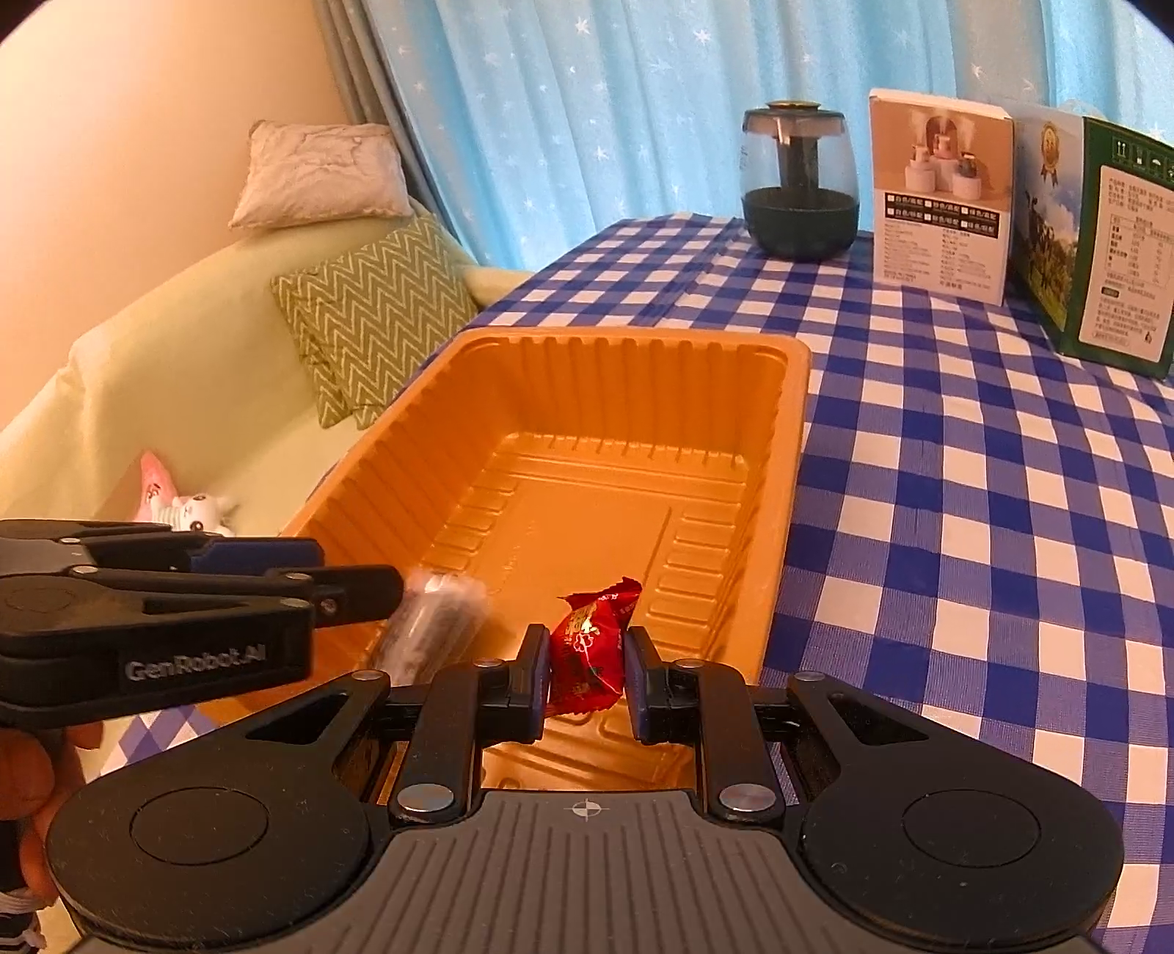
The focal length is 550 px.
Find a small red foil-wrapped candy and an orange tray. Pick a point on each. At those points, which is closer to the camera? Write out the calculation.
Small red foil-wrapped candy: pixel (588, 641), depth ~ 13.5 cm
Orange tray: pixel (556, 461), depth ~ 33.0 cm
Depths: 13.5 < 33.0
Answer: small red foil-wrapped candy
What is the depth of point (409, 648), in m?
0.225
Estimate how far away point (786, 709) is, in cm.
8.4
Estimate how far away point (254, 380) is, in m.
1.056
